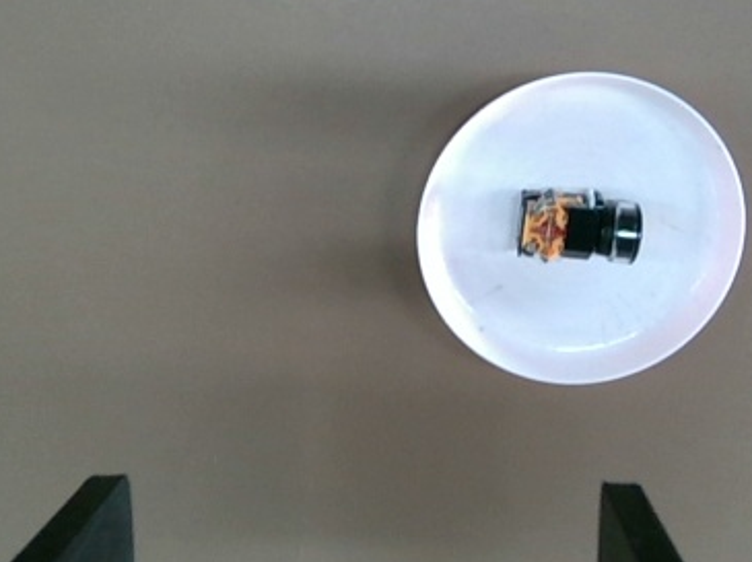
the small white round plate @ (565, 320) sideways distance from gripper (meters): right 0.099
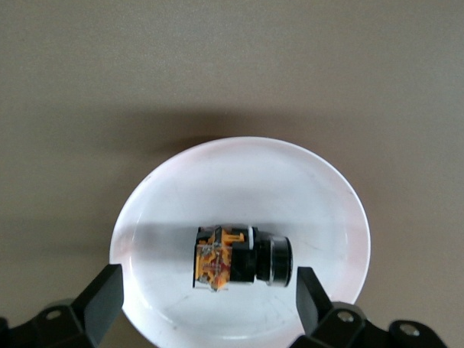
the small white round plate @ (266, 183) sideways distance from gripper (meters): right 0.036
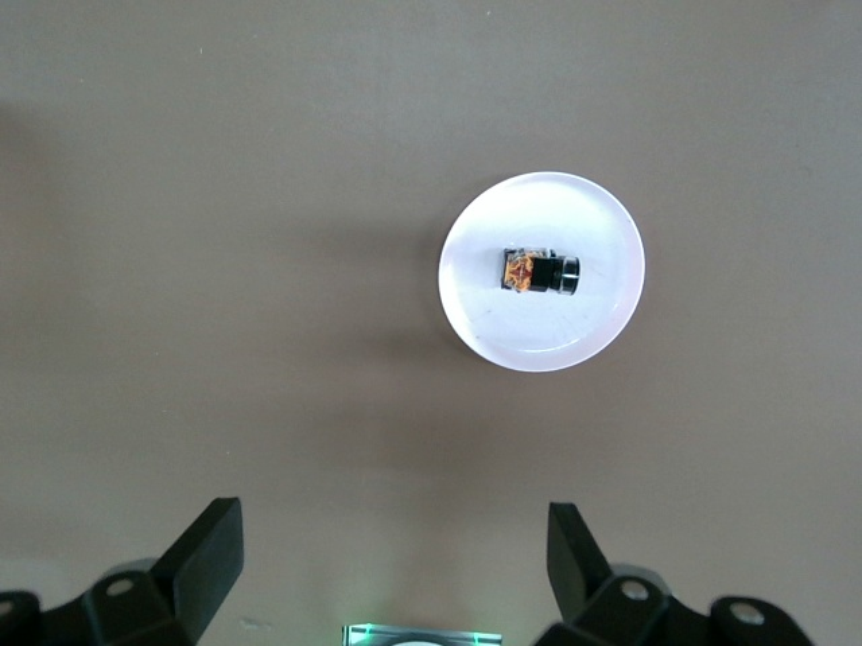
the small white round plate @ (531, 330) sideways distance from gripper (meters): right 0.108
